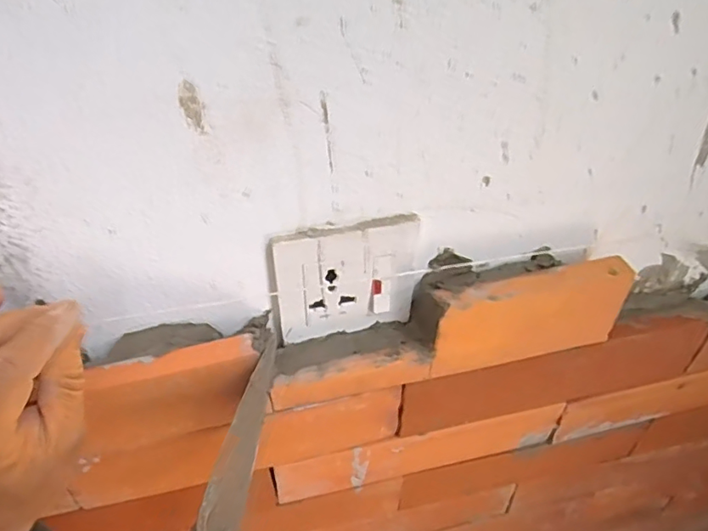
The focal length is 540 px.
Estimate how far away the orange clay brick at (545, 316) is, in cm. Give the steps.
Opposite edges: (434, 335), (628, 296)
Real size ~ 12.8 cm
Size in pixels = sqrt((628 - 434)**2 + (335 - 296)**2) = 198 px
Distance = focal length * real size / size in pixels = 540 * 12.8 / 198 = 34.9 cm
